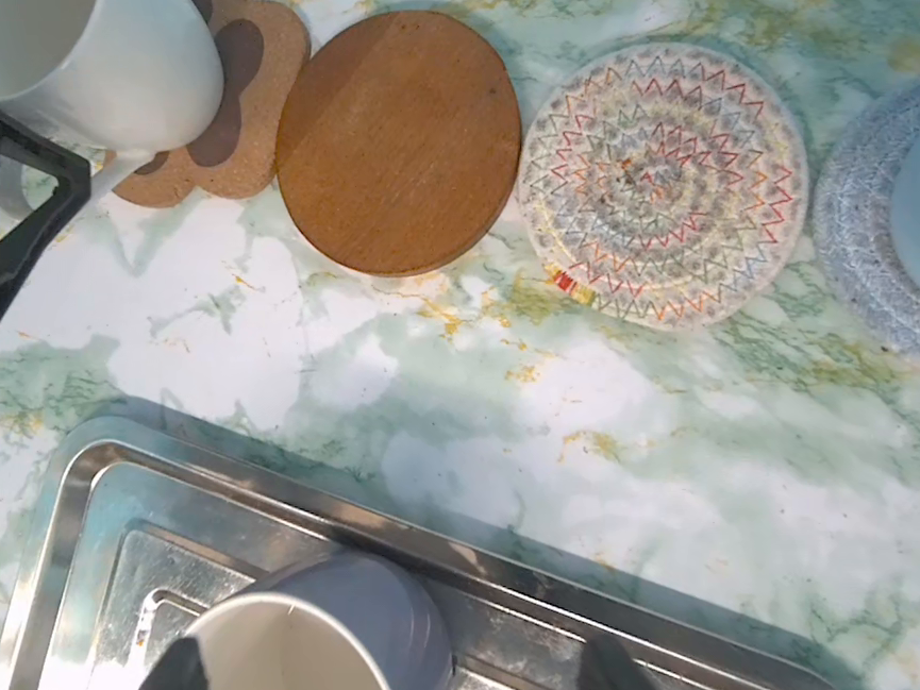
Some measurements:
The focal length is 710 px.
Suppose the brown disc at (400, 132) gets carried past the white mug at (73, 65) to its far side. Would it go left or right across the image?
=> left
Drawing a vertical line through the white mug, how many of the brown disc and the white mug lie strictly to its left in the picture: one or none?
=> none
